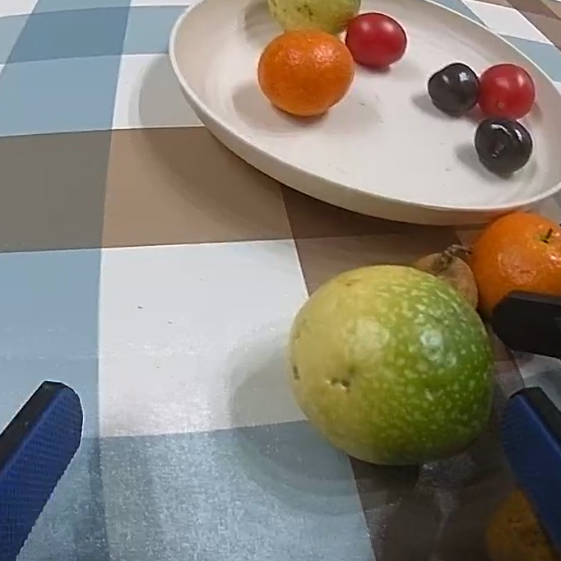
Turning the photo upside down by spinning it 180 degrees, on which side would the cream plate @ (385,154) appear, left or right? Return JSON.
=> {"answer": "left"}
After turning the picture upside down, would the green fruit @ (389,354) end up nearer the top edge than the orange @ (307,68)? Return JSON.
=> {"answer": "yes"}
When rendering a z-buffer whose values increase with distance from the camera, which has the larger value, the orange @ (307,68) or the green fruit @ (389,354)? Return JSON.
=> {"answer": "the orange"}
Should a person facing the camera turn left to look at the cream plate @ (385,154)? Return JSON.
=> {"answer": "yes"}
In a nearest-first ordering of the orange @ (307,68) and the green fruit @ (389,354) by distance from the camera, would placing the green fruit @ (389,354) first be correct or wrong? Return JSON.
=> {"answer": "correct"}
